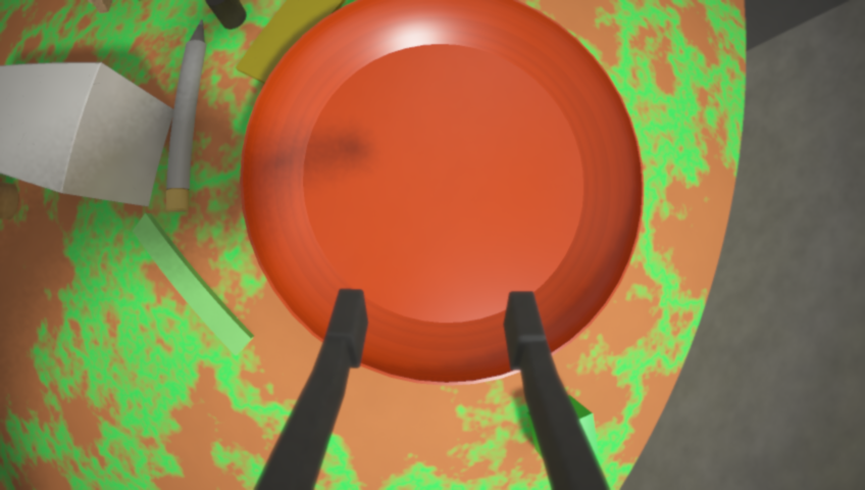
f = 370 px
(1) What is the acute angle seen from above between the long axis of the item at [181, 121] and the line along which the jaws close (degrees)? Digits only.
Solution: 88
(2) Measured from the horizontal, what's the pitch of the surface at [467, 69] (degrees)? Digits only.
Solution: 0
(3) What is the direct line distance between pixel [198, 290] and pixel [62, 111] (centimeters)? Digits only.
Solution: 12.8
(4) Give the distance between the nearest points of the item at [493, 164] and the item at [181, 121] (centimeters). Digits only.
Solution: 5.0
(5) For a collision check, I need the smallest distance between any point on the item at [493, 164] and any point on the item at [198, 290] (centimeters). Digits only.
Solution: 4.3
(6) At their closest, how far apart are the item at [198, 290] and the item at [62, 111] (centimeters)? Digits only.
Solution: 0.5
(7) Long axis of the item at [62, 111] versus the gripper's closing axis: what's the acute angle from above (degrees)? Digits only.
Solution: 12
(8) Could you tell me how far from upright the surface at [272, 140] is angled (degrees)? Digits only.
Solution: 46
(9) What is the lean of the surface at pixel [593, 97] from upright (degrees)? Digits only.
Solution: 44
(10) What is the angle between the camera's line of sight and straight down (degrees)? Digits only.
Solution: 7
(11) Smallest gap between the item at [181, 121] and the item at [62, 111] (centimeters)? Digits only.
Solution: 0.5
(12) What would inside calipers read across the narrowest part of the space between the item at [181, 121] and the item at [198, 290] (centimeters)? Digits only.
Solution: 1.4
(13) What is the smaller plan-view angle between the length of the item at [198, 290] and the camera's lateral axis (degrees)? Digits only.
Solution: 45
